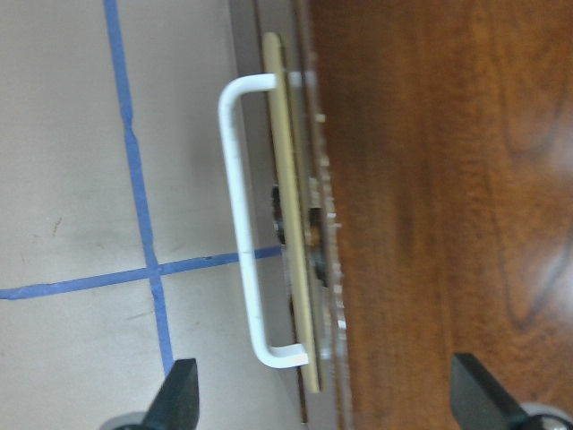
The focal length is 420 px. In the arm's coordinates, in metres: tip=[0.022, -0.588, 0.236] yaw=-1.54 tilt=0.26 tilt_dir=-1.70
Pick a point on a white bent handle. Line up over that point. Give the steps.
White bent handle: at (291, 356)
Going straight down, the gripper lands at: (237, 241)
Offset right in the picture ≈ 0.008 m
Offset up in the picture ≈ -0.036 m
Picture right, in the arm's axes = (cos(yaw), sin(yaw)) = (cos(-1.54), sin(-1.54)) = (0.031, -1.000)
Picture up, in the arm's axes = (-sin(yaw), cos(yaw)) = (1.000, 0.031)
Move = offset right * picture right + offset up * picture up = 0.008 * (0.031, -1.000) + (-0.036) * (1.000, 0.031) = (-0.036, -0.009) m
New position = tip + move = (0.022, -0.588) + (-0.036, -0.009) = (-0.014, -0.597) m
Distance to move = sqrt((-0.036)^2 + (-0.009)^2) = 0.037 m
Lined up before the move (within 0.02 m)? 0.037 >= 0.02, so no
